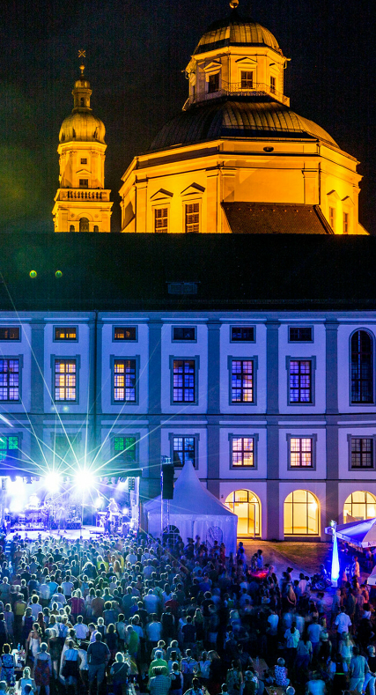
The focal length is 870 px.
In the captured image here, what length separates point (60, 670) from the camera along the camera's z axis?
15.5 m

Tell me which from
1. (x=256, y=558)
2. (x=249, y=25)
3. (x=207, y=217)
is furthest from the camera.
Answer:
(x=249, y=25)

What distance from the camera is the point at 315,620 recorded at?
18648 millimetres

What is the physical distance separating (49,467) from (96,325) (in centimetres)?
686

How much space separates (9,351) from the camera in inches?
1594

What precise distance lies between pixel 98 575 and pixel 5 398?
757 inches

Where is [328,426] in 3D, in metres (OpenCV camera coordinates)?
(6.43, 3.64, 39.87)

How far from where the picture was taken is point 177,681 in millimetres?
14678

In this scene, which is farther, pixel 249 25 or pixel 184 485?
pixel 249 25

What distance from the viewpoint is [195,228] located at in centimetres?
5628

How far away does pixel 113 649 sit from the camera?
16.8 m

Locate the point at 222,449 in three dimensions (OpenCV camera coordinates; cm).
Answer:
(157, 468, 3982)

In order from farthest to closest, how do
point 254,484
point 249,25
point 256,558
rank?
point 249,25 → point 254,484 → point 256,558

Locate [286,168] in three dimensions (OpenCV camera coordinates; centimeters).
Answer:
(636, -1151, 5635)

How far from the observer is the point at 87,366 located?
4040cm

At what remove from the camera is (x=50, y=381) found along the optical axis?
4033 cm

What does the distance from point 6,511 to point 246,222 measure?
26.0 m

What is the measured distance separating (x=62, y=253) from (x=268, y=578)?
82.2 feet

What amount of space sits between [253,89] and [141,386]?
3258cm

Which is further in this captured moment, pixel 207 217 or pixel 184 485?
pixel 207 217

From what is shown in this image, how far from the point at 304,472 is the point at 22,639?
22.7 m

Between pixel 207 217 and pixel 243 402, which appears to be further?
pixel 207 217

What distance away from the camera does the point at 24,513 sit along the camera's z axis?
33650 millimetres
